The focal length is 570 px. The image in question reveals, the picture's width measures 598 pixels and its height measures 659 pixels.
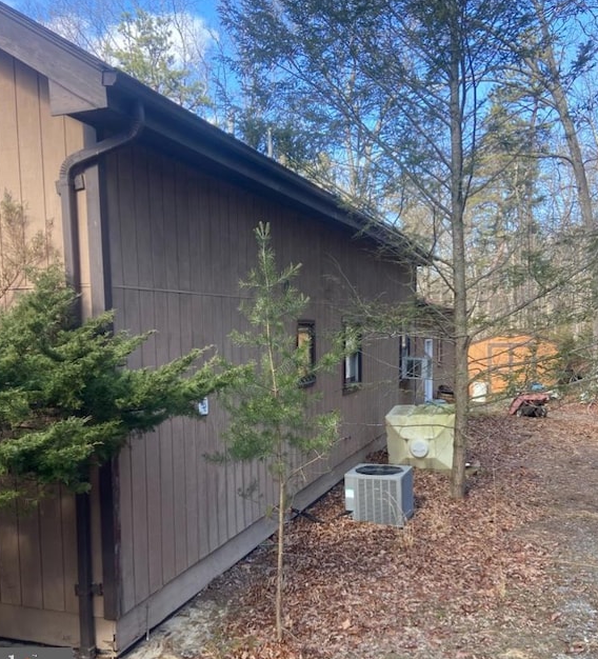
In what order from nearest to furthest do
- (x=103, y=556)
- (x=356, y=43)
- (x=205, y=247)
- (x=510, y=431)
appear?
(x=103, y=556), (x=205, y=247), (x=356, y=43), (x=510, y=431)

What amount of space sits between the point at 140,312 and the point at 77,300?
525 millimetres

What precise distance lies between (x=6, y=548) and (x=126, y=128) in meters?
2.91

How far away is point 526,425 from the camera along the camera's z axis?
13.0 m

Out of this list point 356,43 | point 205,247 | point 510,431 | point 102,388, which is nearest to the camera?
point 102,388

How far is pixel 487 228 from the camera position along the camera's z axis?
25.0 feet

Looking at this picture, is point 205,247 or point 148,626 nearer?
point 148,626

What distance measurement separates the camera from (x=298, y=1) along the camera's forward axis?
648 cm

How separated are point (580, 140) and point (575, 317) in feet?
45.2

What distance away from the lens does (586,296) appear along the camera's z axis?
6678mm

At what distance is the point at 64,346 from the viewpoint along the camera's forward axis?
302 centimetres

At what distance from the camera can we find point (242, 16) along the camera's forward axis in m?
6.93

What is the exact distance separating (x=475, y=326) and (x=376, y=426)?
12.5ft

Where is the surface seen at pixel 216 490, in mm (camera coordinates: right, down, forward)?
(-719, 1392, 4981)

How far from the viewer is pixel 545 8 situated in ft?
21.9

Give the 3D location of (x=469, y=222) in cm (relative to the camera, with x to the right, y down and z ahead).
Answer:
(323, -204, 1088)

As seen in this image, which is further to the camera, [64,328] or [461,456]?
[461,456]

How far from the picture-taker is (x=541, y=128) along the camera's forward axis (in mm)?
6642

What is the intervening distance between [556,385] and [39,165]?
581 centimetres

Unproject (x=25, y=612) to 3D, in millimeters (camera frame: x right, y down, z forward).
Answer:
(-1833, 1894, 3845)

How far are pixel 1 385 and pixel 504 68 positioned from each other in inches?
244

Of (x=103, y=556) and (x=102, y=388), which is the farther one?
(x=103, y=556)

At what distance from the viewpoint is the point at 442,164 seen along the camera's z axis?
6.88 metres
